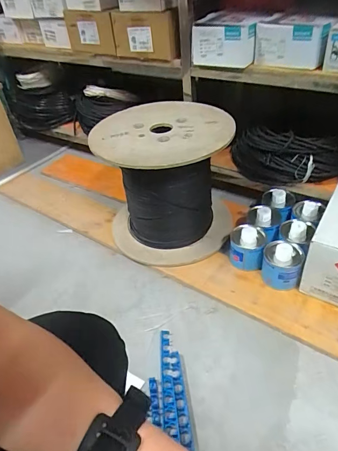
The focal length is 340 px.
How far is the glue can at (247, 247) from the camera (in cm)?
96.0
